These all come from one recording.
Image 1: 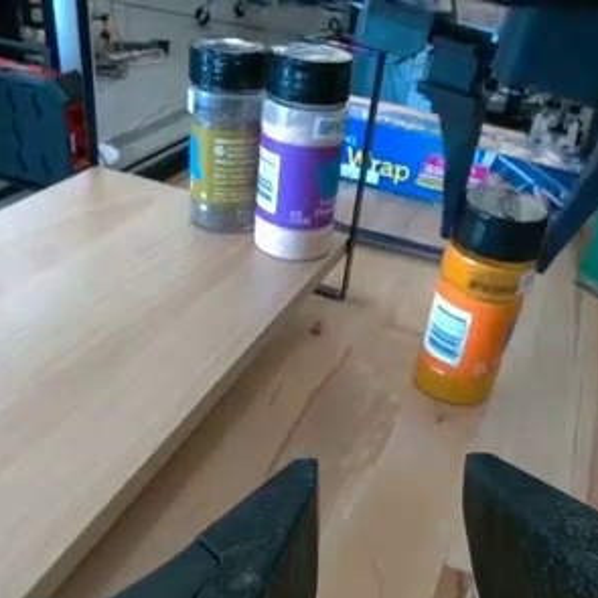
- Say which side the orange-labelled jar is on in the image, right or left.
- right
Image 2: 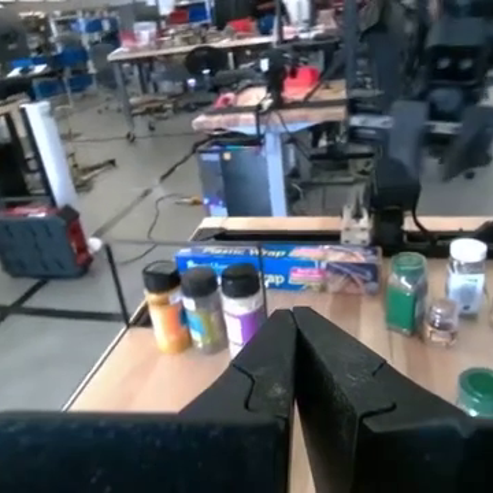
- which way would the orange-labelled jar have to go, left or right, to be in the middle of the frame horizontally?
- right
